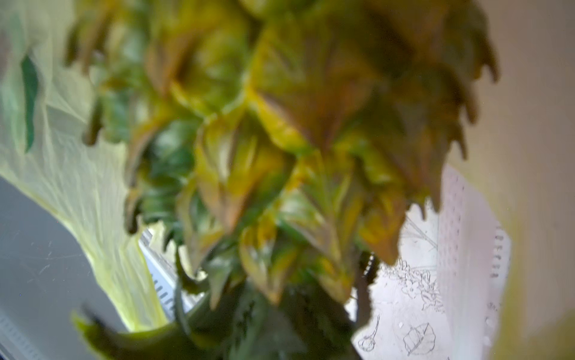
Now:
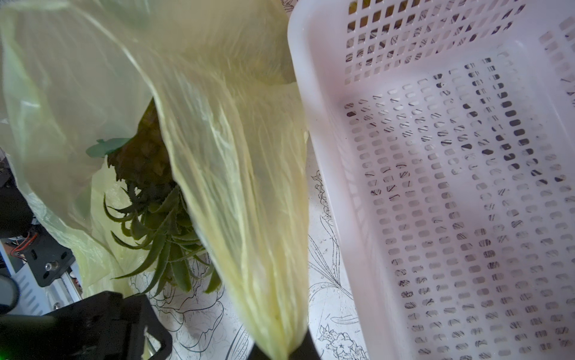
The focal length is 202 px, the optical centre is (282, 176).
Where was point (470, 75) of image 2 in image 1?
out of view
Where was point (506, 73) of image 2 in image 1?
out of view
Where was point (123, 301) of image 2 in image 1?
moved
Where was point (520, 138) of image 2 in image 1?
out of view
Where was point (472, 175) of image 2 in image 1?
out of view
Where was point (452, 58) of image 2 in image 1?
out of view
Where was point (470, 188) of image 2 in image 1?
out of view
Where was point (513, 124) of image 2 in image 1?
out of view
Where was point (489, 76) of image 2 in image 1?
out of view
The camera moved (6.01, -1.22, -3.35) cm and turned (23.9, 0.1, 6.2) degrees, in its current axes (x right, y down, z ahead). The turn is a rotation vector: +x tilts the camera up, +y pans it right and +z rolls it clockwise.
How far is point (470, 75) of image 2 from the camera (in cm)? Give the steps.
Same point in image 1: out of view, so can't triangulate
Depth by eye ≈ 21.4 cm
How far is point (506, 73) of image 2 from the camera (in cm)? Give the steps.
Same point in image 1: out of view, so can't triangulate
Depth by eye ≈ 20.8 cm
